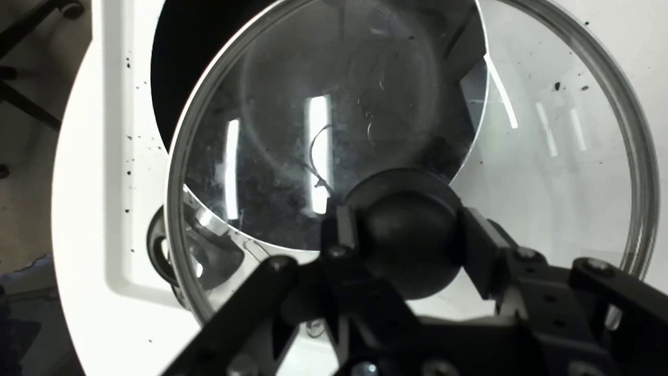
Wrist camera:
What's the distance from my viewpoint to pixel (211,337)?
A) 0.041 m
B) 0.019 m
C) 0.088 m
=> C)
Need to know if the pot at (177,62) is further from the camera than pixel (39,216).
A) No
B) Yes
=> A)
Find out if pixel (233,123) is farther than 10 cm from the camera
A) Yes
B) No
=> A)
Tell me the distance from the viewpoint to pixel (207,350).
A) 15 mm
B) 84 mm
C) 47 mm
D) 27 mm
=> B)
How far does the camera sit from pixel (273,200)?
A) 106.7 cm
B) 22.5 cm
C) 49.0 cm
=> B)
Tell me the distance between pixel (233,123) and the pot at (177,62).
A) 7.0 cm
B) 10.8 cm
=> B)
